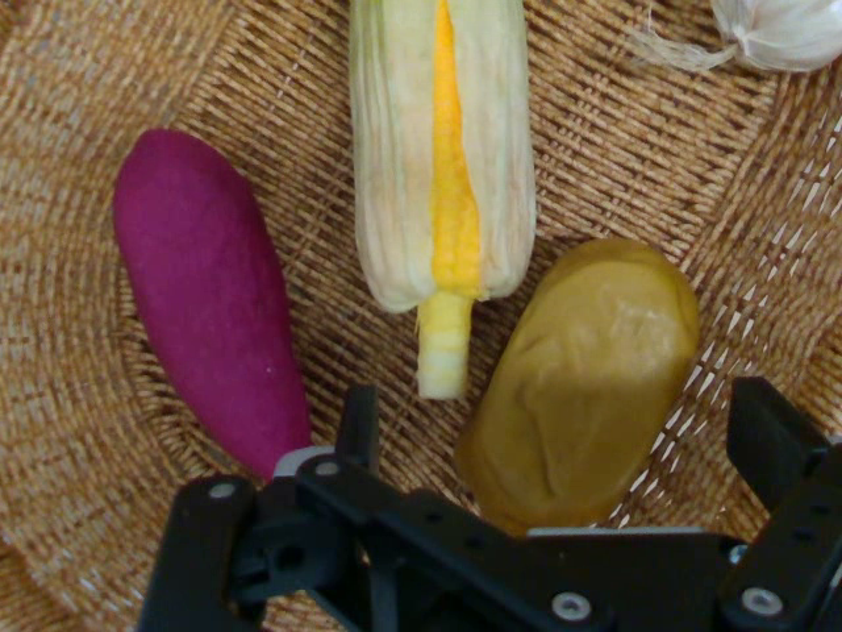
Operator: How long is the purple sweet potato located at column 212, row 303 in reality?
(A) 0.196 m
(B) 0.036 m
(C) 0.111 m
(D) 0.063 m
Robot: C
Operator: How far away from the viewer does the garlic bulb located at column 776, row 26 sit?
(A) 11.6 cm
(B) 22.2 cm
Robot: B
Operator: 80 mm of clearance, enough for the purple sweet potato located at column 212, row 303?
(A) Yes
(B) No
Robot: A
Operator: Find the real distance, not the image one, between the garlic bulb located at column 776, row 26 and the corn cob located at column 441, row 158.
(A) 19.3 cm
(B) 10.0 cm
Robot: B
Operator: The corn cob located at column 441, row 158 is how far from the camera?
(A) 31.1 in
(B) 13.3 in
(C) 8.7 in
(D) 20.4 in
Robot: C
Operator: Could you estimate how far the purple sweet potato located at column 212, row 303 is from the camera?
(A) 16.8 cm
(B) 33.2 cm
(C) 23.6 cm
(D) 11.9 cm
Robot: C
